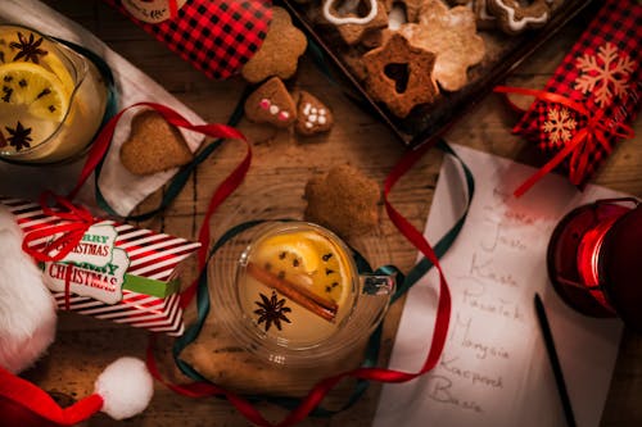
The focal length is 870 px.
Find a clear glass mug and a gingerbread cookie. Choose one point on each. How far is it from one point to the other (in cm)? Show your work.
Clear glass mug: pixel (297, 295), depth ≈ 65.7 cm
Gingerbread cookie: pixel (406, 76), depth ≈ 68.7 cm
Difference in the image plane ≈ 19.1 cm
Depth difference = 68.7 - 65.7 = 3.0 cm
Distance = sqrt(difference in the image plane^2 + depth difference^2) = sqrt(19.1^2 + 3.0^2) = 19.3 cm
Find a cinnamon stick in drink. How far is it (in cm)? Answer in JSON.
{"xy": [295, 293], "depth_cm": 65.8}
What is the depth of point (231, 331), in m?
0.71
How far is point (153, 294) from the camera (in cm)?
64.8
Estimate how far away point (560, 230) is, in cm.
71.0
